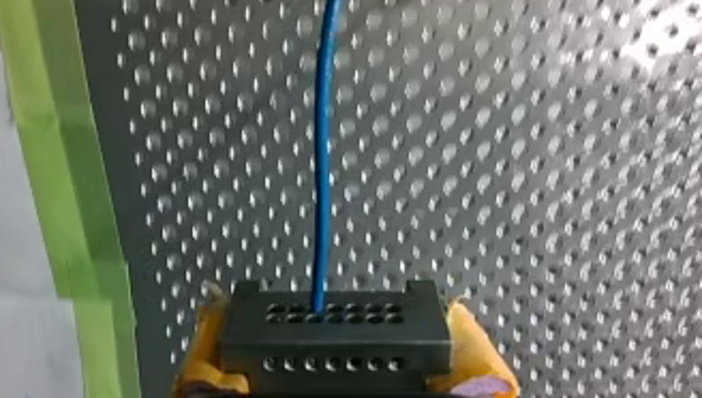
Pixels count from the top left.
Estimate the true distance between the table seen at column 561, row 178 and the surface at column 43, row 227. Give it in cm. A rough figure will do. Digits only.
33
Looking at this photo, is the black connector seen at column 334, row 319 or the table seen at column 561, row 178 farther from where the picture was taken?
table
How long would a straight line from the green tape seen at column 52, row 157 to the black connector seen at column 334, row 319 be (cm)? A rough figure will do. Digits only.
34
Checking: how far is the surface at column 538, row 381 from my camera right now (cm)? A rough figure will do. Digits only.
42
The green tape seen at column 52, row 157 is how far from the camera (cm)? A rough figure will do. Digits only.
40
What distance separates the surface at column 174, row 165 from the camera (cm)? A rough figure will do. Digits only.
40
